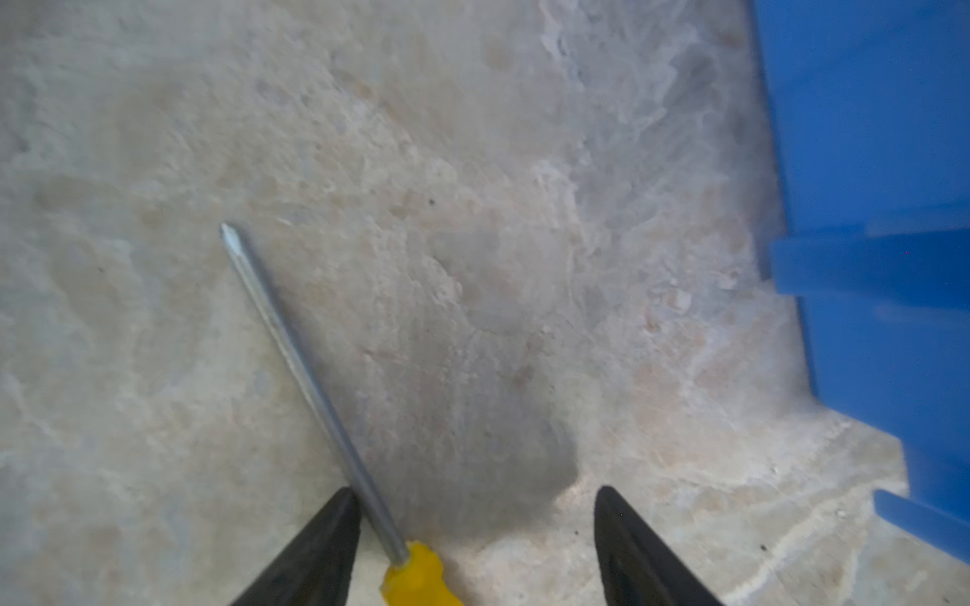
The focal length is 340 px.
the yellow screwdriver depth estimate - 0.097 m
